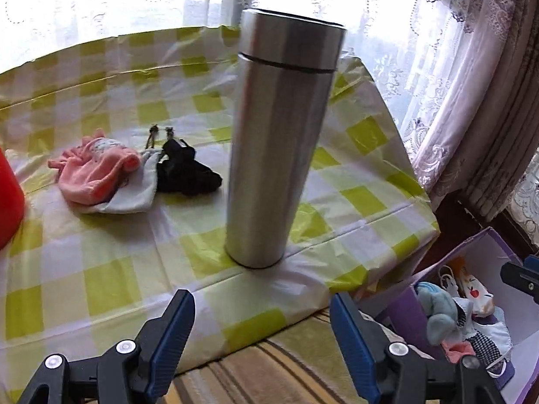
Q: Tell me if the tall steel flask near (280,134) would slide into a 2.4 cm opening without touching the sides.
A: no
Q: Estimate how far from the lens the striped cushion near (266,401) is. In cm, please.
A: 14.8 cm
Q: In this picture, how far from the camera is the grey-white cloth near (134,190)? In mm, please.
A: 284 mm
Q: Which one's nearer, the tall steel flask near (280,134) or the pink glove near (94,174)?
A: the tall steel flask
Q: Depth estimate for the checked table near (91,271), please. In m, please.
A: 0.232 m
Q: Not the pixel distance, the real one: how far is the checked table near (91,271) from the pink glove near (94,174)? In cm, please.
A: 13.1 cm
